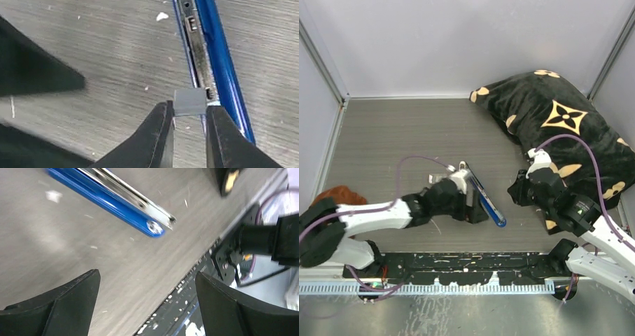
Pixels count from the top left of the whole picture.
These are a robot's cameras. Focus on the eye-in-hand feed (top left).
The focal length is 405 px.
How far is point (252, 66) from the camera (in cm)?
32.0
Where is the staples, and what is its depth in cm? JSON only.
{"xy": [190, 101], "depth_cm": 15.2}
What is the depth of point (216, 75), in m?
0.307
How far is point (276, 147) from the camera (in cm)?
31.1
